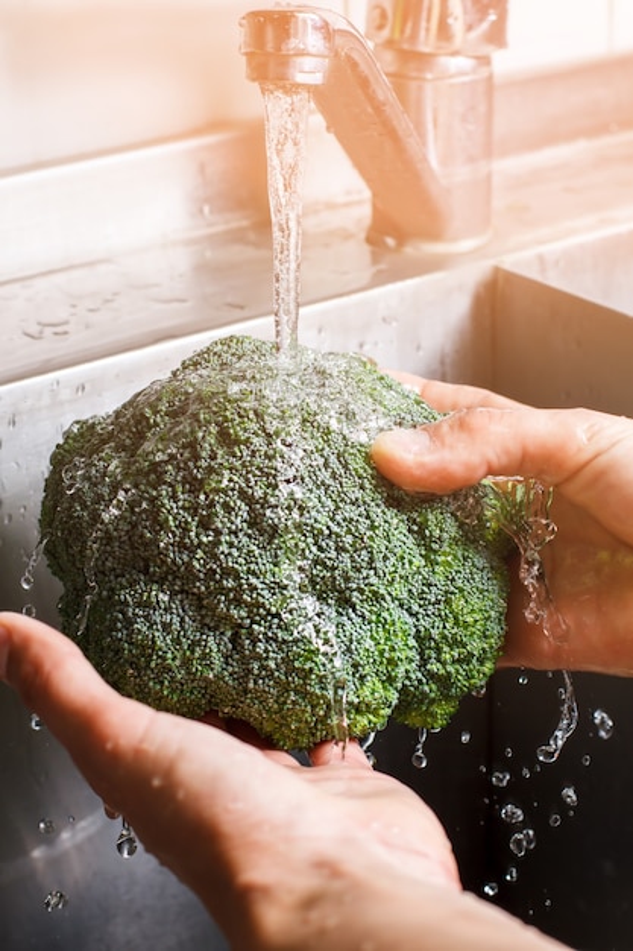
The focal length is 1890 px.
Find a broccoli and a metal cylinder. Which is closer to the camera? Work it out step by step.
Broccoli: pixel (273, 550), depth ≈ 61.3 cm
Metal cylinder: pixel (450, 134), depth ≈ 83.9 cm
Depths: 61.3 < 83.9
Closer: broccoli
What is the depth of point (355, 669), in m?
0.621
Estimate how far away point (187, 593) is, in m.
0.615
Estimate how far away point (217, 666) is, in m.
0.612
